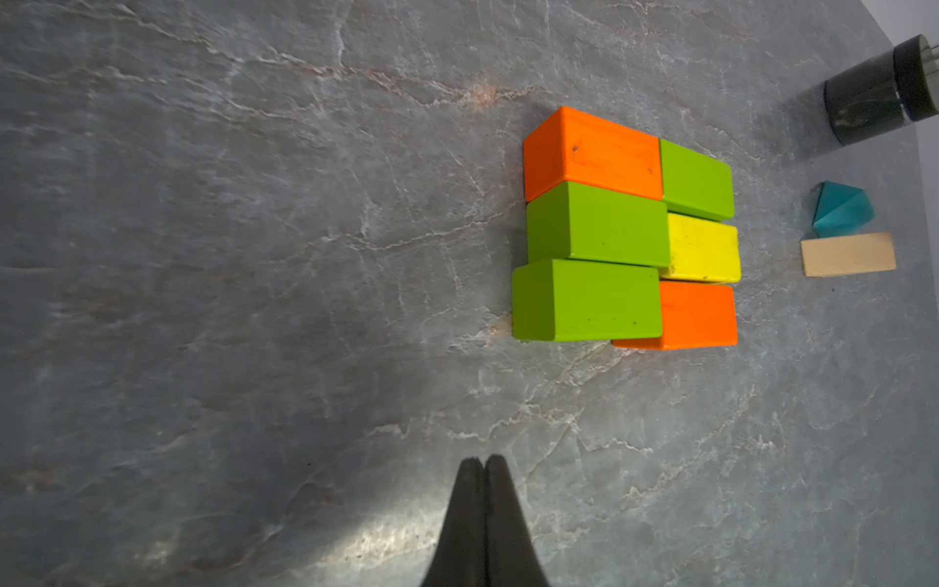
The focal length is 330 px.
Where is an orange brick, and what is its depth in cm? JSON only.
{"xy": [582, 149], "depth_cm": 13.6}
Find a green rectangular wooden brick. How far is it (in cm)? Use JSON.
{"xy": [696, 176], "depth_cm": 16.9}
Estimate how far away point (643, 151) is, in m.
0.153
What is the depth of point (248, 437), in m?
0.103
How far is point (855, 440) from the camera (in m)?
0.288
